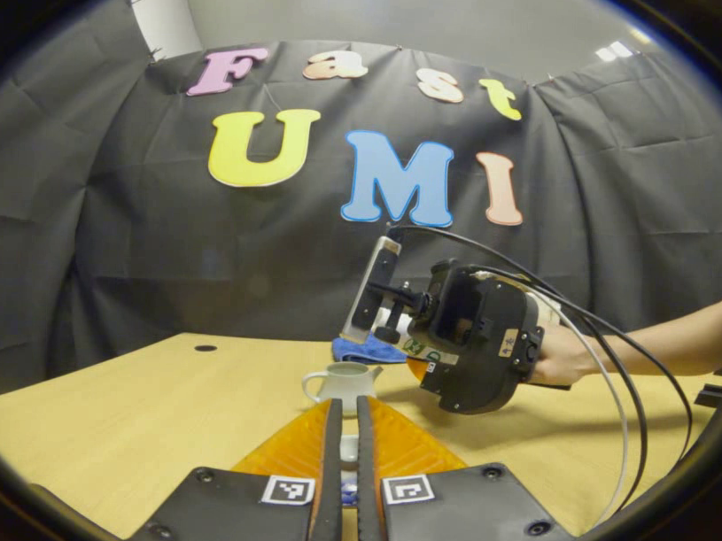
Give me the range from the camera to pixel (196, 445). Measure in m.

0.227

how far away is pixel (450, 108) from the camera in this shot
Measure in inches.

33.3

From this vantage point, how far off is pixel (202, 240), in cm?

70.2

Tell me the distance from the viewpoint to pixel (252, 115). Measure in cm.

73.5

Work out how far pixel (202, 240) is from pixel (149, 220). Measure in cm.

19.6

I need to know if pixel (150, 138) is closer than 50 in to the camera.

Yes.

